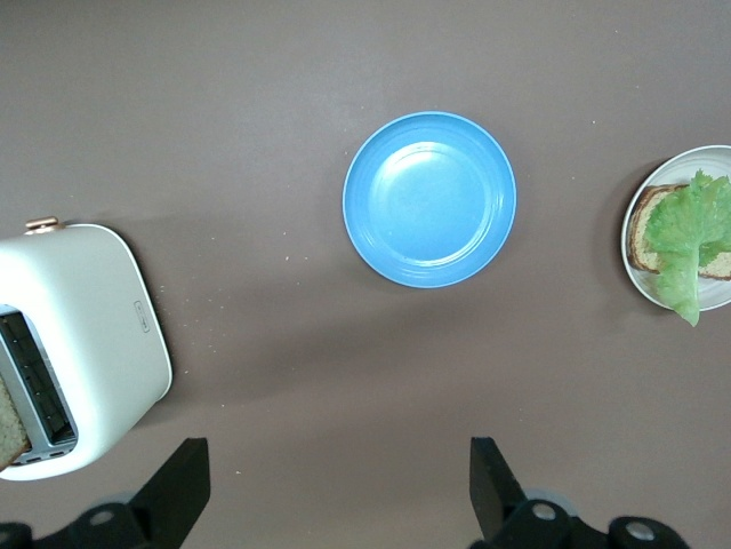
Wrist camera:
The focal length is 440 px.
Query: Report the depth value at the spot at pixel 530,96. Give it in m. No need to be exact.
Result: About 0.50 m
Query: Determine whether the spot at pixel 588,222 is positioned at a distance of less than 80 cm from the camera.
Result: Yep
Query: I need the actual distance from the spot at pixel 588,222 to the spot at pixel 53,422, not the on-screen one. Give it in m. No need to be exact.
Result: About 0.62 m
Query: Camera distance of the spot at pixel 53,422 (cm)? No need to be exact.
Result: About 42 cm
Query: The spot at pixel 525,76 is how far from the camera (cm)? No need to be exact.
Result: About 50 cm
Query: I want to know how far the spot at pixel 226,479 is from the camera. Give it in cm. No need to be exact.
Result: About 60 cm
